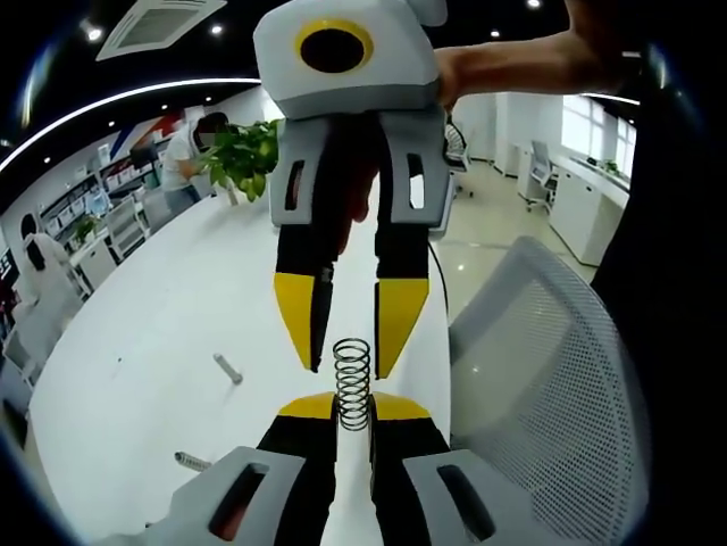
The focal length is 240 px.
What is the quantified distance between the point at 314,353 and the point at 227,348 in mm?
284

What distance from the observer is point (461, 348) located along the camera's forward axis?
30.4 cm

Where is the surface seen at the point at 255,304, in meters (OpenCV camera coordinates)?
(-0.178, 0.036, 0.392)

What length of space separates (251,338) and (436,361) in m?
0.265

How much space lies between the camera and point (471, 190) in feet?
10.253

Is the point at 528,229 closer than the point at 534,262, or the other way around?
the point at 534,262

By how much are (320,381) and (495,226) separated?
2.588 m

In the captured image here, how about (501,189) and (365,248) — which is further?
(501,189)

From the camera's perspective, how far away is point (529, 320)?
0.687 ft

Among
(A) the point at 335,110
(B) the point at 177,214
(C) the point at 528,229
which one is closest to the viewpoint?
(A) the point at 335,110

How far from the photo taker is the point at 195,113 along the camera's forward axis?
4123 millimetres

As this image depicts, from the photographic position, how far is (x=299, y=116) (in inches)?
3.81

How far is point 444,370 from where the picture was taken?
0.268 meters

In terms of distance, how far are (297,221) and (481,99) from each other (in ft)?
17.994

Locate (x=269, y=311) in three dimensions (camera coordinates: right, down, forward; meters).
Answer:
(-0.144, 0.045, 0.375)

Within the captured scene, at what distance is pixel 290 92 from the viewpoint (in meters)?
0.078

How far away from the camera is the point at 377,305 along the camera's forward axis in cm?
9.7
